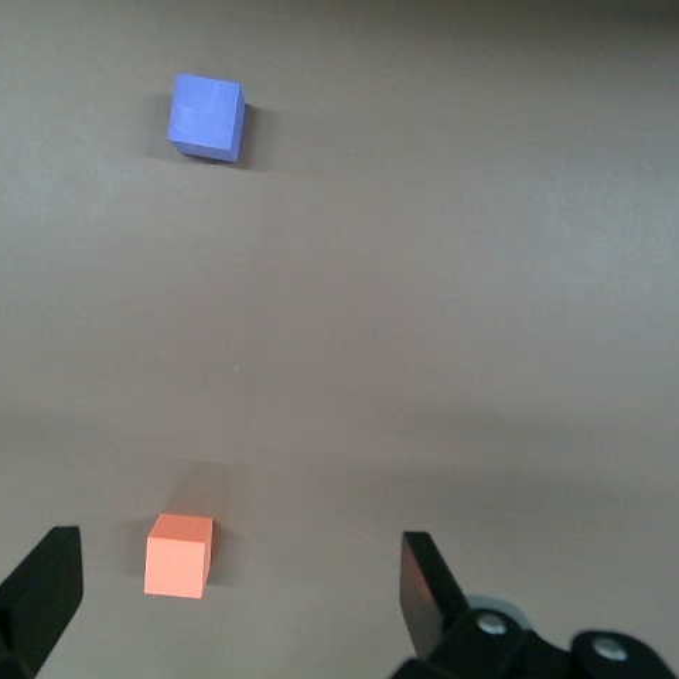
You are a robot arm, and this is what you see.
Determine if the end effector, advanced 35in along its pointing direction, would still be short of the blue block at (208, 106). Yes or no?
no
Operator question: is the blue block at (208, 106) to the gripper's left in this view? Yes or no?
yes
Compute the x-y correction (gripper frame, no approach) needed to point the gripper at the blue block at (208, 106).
2.1in left / 9.3in up
